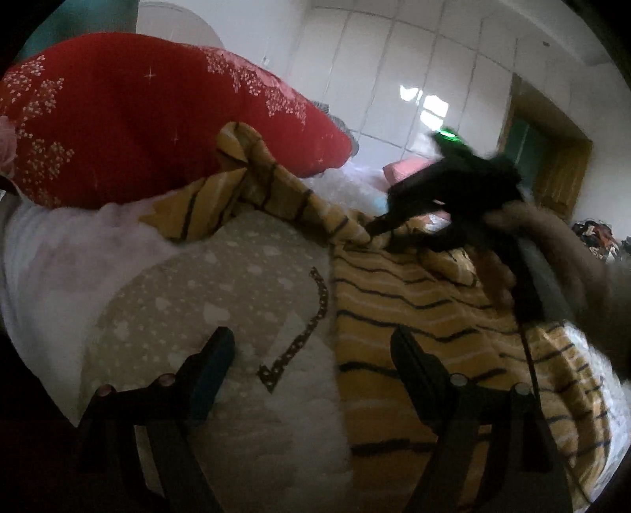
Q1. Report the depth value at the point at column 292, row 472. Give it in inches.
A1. 2.7 inches or so.

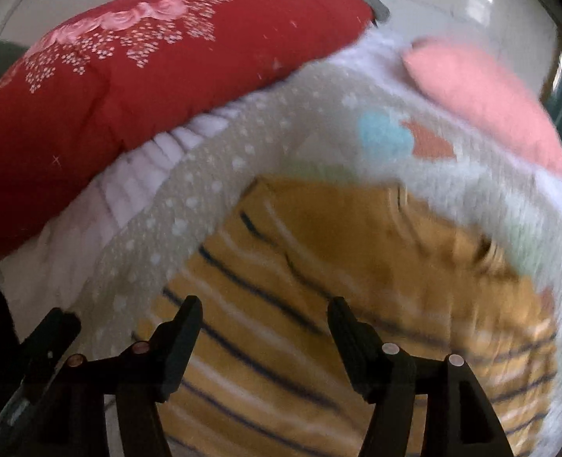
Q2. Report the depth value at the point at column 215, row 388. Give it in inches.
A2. 5.5 inches or so.

